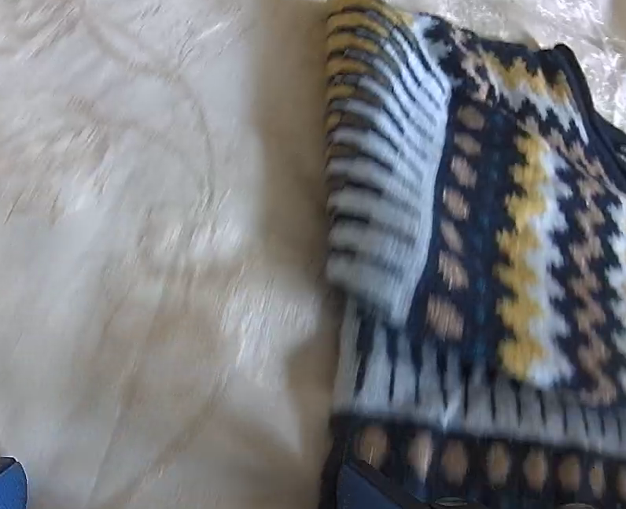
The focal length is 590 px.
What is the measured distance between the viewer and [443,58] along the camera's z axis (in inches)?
9.75

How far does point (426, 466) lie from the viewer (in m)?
0.155

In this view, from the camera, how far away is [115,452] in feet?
0.421

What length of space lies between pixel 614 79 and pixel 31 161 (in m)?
0.347

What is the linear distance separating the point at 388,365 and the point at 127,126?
10.5 cm

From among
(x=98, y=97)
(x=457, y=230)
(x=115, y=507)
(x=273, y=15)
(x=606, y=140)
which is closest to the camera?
(x=115, y=507)

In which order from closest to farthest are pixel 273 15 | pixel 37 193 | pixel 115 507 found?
pixel 115 507, pixel 37 193, pixel 273 15

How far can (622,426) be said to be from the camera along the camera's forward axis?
0.644 feet

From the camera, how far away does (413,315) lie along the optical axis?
17.5cm

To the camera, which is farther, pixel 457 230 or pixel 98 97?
pixel 457 230

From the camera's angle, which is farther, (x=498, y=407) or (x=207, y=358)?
(x=498, y=407)

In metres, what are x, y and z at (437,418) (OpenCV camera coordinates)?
(0.038, 0.046, 0.164)

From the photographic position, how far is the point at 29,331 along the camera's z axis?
13.3 centimetres

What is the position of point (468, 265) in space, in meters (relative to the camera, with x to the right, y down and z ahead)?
(0.053, 0.003, 0.193)

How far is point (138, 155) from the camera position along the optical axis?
0.168 meters

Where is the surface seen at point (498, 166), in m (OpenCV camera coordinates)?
(0.075, -0.036, 0.225)

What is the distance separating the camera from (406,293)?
17.7 centimetres

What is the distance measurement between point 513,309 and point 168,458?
4.92 inches

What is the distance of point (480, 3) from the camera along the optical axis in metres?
0.304

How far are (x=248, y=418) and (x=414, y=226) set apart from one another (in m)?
0.081

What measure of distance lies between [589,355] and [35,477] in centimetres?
18.9

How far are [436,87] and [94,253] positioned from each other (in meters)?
0.154

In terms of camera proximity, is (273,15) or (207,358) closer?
(207,358)
